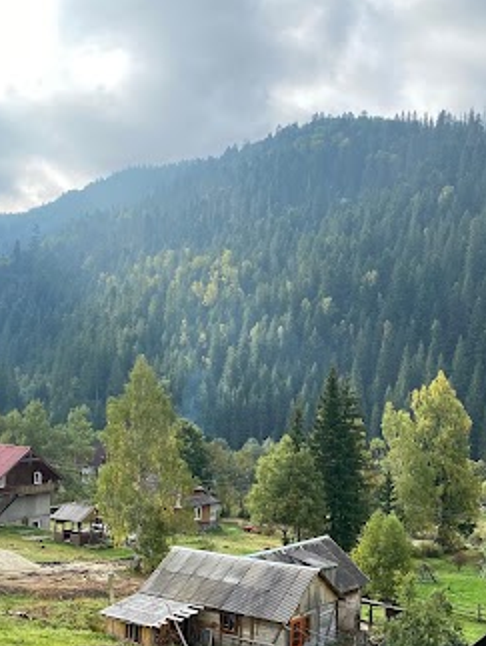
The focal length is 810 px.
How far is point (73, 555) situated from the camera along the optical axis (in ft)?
219

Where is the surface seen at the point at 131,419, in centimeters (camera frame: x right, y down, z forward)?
(-785, 705, 5906)

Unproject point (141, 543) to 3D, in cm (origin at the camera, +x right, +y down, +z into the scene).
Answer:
(-676, 1500, 5542)

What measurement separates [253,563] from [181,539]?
30078 millimetres

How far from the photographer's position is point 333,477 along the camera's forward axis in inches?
2663

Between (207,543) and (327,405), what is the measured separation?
16.2 metres

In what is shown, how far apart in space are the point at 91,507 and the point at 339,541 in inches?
943

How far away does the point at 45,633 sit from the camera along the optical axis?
40880 mm

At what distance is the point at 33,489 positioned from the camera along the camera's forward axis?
266ft

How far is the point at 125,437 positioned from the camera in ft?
191

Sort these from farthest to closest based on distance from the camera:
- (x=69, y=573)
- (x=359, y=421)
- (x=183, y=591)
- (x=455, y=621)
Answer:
(x=359, y=421), (x=69, y=573), (x=183, y=591), (x=455, y=621)

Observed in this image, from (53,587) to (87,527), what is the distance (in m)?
25.4

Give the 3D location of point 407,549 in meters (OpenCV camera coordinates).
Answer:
(10.51, 14.63, 50.89)

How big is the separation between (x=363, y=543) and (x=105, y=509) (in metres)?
18.6

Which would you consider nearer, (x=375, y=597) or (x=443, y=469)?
(x=375, y=597)

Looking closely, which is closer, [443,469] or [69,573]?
[69,573]

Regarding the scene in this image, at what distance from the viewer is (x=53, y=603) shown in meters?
48.4

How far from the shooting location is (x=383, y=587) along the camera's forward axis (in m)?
49.9

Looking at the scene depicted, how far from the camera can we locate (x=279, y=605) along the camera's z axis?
41258 millimetres

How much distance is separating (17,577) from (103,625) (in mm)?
14179

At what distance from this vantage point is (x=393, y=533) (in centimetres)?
5019

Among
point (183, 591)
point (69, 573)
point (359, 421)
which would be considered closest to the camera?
point (183, 591)

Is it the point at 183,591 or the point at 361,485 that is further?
the point at 361,485
